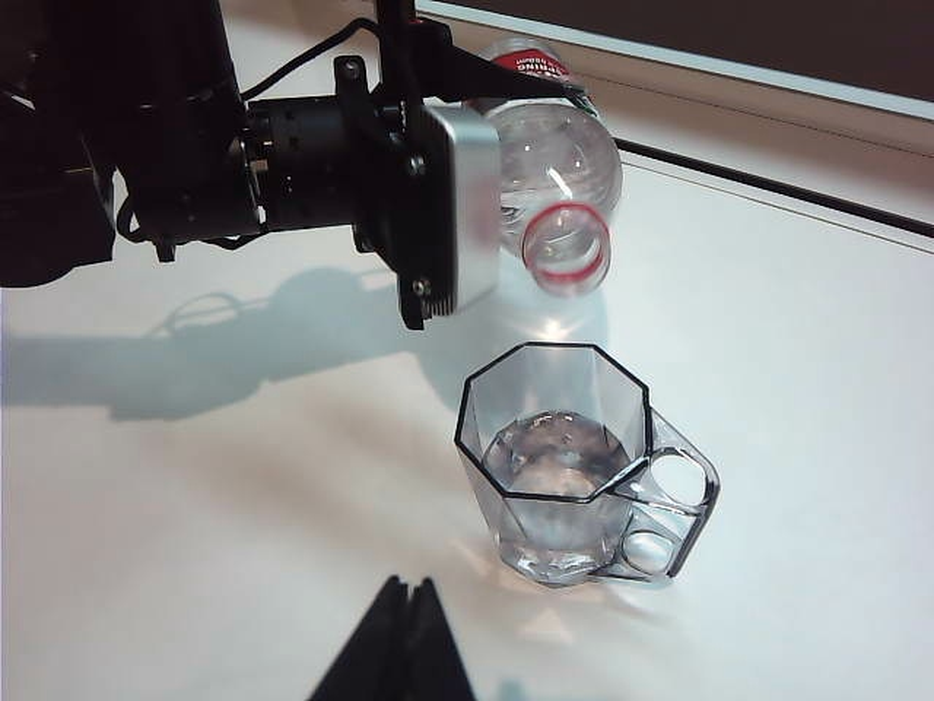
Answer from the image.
**Question:** How far does the hand need to go straight ahead to be even with the mug?
**Answer:** 124 mm

**Question:** Is the mug leftwards compared to the claw? Return a boolean.
**Answer:** false

**Question:** How much should the end effector move right or left, up or down, and forward or back to get to the bottle?
**Answer:** right by 38 mm, up by 6 mm, forward by 191 mm

